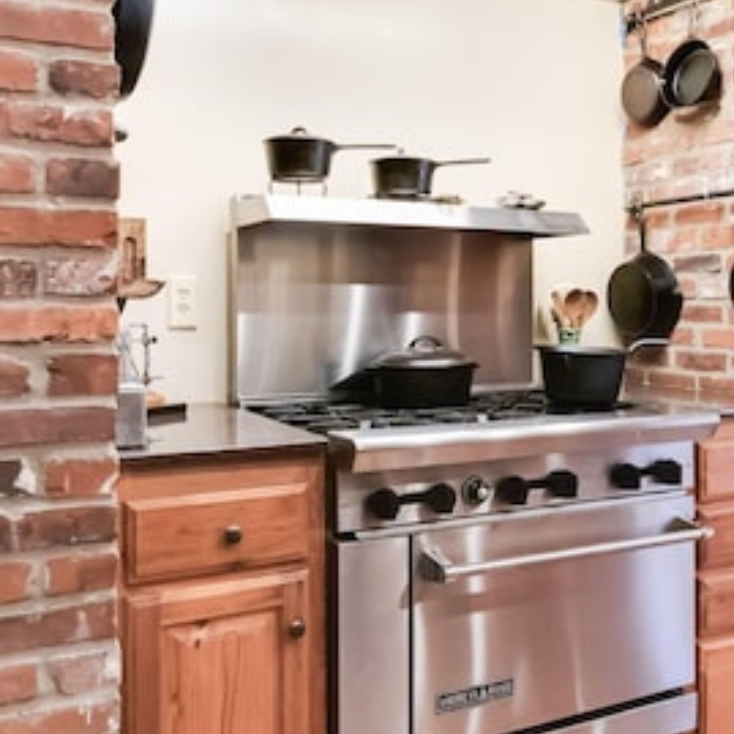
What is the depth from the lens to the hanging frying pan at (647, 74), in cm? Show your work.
Edge pixels: (636, 20), (648, 129)
True span across the line of sight: about 35.3 cm
Apparent span = sqrt((648 - 636)^2 + (129 - 20)^2) = 110 px
Focal length: about 900 px
Depth = focal length * true span / apparent span = 900 * 35.3 / 110 = 288.8 cm
